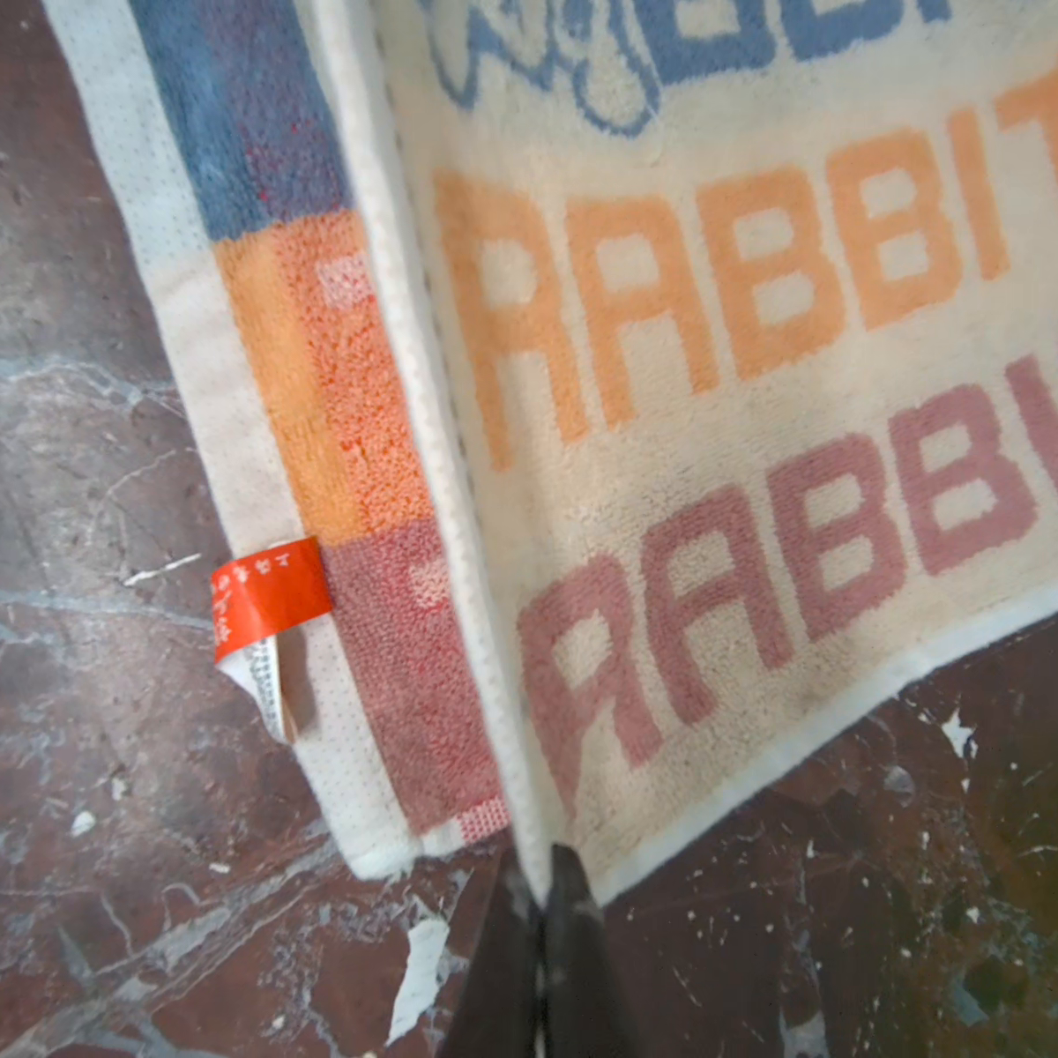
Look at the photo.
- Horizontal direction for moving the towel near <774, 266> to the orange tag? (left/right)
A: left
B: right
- A
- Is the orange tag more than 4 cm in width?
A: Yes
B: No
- B
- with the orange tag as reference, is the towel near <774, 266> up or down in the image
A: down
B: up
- B
